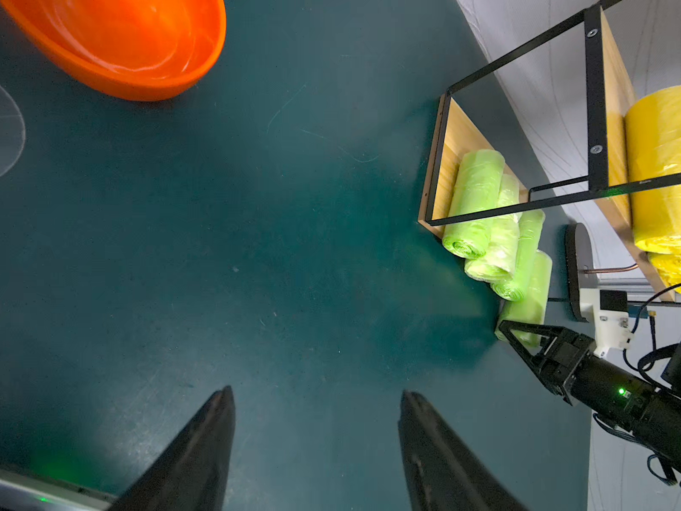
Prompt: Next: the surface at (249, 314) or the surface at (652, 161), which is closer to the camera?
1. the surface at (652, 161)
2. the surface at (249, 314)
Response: 2

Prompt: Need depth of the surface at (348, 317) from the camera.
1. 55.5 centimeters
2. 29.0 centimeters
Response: 2

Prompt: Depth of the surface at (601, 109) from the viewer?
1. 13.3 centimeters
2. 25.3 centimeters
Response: 2

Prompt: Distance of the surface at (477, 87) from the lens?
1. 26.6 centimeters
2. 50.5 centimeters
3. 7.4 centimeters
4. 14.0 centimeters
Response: 2

